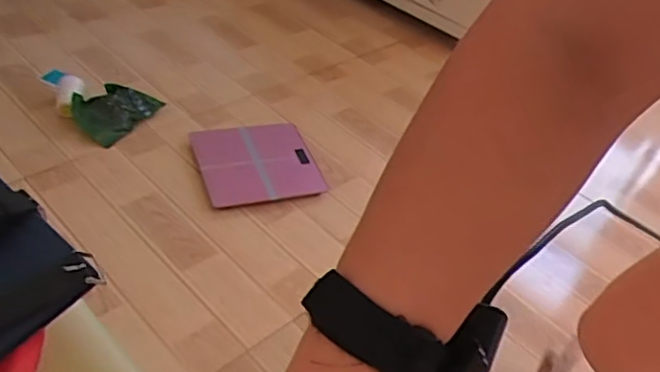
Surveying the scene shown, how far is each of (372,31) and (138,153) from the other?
871mm

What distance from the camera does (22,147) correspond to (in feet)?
4.46

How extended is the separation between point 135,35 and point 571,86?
5.471 ft

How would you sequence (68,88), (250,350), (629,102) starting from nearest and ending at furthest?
1. (629,102)
2. (250,350)
3. (68,88)

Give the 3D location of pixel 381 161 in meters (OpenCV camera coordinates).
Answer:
(0.141, -0.066, 1.654)

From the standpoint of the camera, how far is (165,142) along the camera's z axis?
142.1 centimetres

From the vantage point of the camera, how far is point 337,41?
70.48 inches

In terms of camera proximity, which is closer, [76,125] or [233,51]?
[76,125]

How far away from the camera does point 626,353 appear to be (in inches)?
20.30

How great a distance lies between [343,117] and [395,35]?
46.4 centimetres

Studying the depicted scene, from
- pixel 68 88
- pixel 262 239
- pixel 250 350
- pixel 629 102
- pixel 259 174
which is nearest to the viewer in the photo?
pixel 629 102

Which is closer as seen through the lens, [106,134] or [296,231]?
[296,231]

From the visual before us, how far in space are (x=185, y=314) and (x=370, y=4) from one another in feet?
4.78

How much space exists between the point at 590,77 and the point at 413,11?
1.90 m

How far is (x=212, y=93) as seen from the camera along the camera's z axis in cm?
159.8

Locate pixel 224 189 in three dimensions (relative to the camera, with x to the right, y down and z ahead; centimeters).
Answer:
(-23.6, 0.7, 136.3)

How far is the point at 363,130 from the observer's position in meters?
1.61

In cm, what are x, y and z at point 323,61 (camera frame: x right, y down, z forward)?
(-1.8, -35.4, 172.9)

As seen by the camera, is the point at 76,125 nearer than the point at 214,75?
Yes

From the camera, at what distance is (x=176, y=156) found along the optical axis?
139.2 cm

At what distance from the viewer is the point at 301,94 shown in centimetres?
160.4

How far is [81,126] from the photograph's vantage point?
4.520ft

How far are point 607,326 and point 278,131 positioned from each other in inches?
39.47
